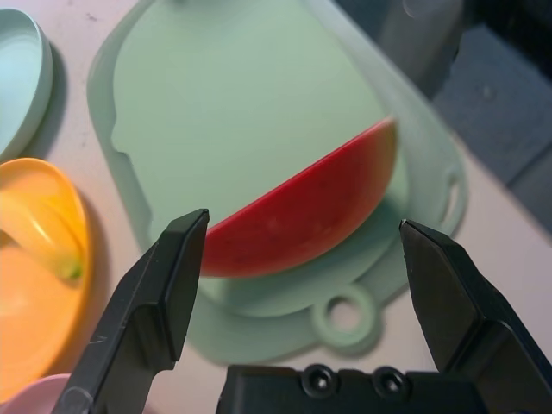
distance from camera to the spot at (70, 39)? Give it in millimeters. 342 millimeters
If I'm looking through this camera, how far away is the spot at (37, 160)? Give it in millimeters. 284 millimeters
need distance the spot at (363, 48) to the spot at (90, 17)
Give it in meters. 0.284 meters
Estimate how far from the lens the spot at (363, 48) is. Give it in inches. 8.8 inches
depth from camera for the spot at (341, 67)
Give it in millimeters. 227 millimeters
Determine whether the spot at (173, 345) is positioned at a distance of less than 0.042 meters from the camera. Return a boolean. False
